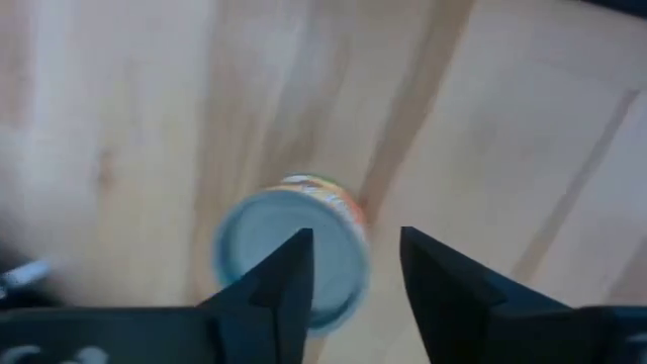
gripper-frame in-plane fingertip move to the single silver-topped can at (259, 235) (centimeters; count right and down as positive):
-4.5, 2.7
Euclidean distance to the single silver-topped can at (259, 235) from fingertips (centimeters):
7.6
